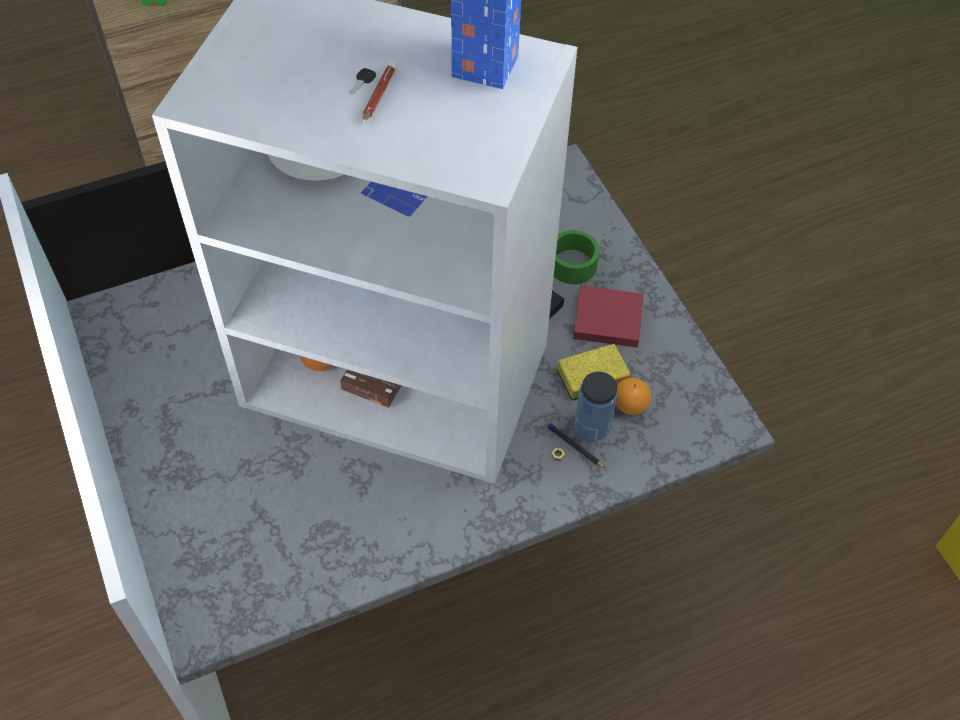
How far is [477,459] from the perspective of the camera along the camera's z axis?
194.1 cm

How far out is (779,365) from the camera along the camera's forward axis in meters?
3.165

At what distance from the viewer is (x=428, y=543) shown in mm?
1871

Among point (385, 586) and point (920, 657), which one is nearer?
point (385, 586)

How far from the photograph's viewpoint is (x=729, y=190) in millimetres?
3530

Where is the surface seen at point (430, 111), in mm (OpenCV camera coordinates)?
(-63, -314, 1459)

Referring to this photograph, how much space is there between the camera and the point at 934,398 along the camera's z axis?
3.110 meters

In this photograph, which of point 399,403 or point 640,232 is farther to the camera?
point 640,232

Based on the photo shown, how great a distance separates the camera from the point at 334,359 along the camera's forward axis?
1782mm

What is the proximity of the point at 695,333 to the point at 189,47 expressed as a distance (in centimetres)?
189.3

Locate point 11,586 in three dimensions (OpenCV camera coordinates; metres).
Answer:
(-1.126, 0.544, 2.772)

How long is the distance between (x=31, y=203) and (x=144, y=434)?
472 mm

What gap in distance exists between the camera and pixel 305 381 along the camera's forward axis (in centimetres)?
202.6

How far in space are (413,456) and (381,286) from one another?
1.488 feet

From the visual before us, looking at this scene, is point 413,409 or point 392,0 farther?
point 392,0

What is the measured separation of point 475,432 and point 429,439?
0.080 metres

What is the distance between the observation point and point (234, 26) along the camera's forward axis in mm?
1546
